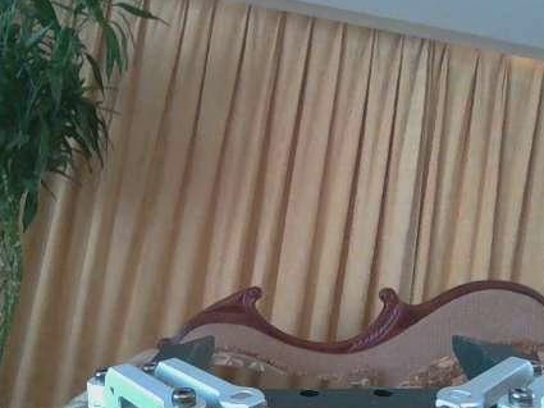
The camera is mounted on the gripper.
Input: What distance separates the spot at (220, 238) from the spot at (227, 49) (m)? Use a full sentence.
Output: The Euclidean distance from the spot at (220, 238) to the spot at (227, 49) measures 1.01 meters.
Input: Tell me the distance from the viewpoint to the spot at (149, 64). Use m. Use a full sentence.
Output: Seen from the camera, the spot at (149, 64) lies at a depth of 2.72 meters.
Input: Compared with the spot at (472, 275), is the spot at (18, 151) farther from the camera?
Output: no
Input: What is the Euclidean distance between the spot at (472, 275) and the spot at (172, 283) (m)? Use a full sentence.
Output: The distance of the spot at (472, 275) from the spot at (172, 283) is about 1.58 meters.
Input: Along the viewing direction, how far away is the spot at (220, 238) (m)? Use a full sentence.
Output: The estimated depth of the spot at (220, 238) from the camera is 2.63 meters.
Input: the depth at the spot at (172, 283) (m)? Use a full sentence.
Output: From the lens, the spot at (172, 283) is about 2.60 meters away.
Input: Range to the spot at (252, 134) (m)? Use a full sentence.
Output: From where the picture was taken, the spot at (252, 134) is about 2.69 meters away.
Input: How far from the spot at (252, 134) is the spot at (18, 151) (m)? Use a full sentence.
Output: Measured in 3D, the distance from the spot at (18, 151) to the spot at (252, 134) is 1.14 meters.
